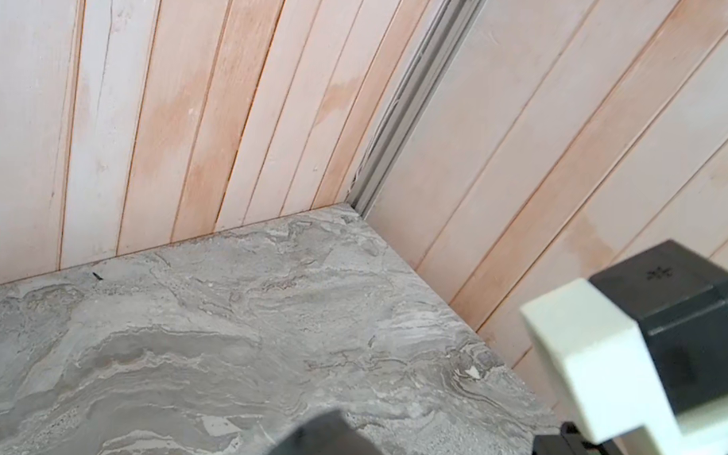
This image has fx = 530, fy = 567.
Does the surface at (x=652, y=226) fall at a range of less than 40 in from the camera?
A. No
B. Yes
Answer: B. Yes
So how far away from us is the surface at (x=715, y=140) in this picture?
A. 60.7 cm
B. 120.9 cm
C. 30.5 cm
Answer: A. 60.7 cm
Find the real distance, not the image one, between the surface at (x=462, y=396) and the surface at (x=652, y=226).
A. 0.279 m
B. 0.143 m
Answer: A. 0.279 m
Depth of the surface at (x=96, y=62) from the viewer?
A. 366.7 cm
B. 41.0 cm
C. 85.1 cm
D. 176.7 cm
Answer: B. 41.0 cm
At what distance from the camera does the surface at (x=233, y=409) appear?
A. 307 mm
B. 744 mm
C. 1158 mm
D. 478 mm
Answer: D. 478 mm
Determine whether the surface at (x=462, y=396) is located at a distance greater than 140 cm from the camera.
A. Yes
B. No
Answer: B. No
